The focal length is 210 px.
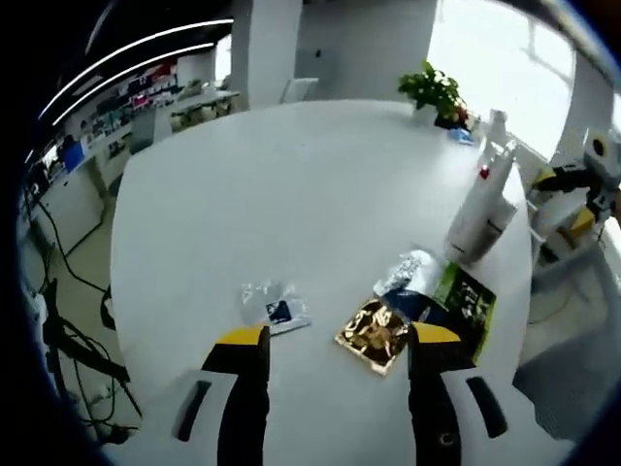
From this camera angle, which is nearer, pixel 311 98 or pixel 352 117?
pixel 352 117

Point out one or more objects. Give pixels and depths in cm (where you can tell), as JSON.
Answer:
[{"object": "small clear packet", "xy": [276, 307]}, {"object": "gold packet", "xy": [373, 332], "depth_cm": 18.4}]

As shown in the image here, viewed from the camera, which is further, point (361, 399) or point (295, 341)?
point (295, 341)

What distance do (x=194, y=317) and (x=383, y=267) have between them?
22.3cm

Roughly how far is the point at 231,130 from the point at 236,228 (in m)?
0.496

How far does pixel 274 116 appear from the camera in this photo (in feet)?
2.225

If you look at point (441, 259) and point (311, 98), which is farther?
point (311, 98)

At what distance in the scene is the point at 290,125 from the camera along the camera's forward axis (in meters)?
0.590

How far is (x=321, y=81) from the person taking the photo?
2.344 meters

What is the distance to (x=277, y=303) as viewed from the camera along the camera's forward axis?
197mm

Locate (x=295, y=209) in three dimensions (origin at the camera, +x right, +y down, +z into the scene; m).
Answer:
(-0.052, -0.044, 0.299)

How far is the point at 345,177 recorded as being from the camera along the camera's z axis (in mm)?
376

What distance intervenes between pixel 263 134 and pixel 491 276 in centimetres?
64.1

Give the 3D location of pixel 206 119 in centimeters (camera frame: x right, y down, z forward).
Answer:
(-216.4, -206.7, 264.2)

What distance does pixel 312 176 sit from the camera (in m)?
0.369

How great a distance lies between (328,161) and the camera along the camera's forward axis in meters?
0.416

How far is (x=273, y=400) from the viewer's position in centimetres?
13.0

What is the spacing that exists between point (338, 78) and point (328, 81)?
0.168 m
